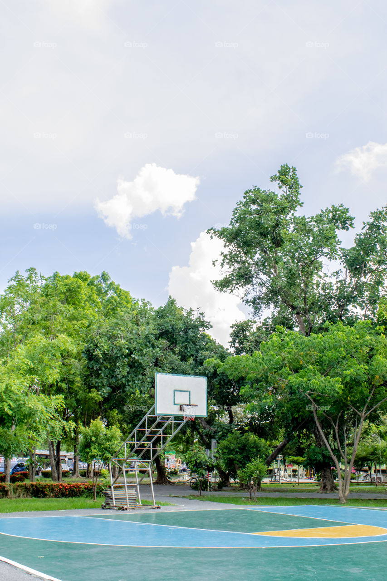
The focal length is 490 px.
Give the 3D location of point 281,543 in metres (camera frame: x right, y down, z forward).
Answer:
(1.87, 5.38, 10.54)

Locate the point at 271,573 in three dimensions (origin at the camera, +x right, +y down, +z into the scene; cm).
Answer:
(119, 431, 755)

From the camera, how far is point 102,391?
23.8 m

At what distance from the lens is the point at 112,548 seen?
32.4ft

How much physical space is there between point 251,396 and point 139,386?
604 centimetres

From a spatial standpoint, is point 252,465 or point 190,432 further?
point 190,432

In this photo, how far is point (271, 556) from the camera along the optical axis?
8969 mm

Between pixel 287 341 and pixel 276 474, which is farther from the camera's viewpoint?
pixel 276 474

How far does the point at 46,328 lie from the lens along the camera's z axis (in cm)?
2666

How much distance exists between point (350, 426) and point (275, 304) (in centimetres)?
877

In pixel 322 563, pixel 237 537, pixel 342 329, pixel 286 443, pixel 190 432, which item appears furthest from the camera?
pixel 190 432

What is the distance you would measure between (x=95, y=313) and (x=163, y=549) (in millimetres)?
21167

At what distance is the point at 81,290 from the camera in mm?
29969

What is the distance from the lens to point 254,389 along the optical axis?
70.2ft

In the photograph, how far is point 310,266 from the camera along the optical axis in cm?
2584

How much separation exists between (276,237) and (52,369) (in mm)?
14127

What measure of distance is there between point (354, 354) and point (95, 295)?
19015 mm

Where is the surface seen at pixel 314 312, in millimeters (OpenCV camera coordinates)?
(6576, 1224, 26969)

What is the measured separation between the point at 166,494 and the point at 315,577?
18.6 m

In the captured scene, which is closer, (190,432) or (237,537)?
(237,537)

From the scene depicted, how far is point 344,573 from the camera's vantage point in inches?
297

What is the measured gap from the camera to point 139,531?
1239cm

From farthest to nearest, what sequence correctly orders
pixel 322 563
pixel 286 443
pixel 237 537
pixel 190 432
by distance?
pixel 190 432, pixel 286 443, pixel 237 537, pixel 322 563
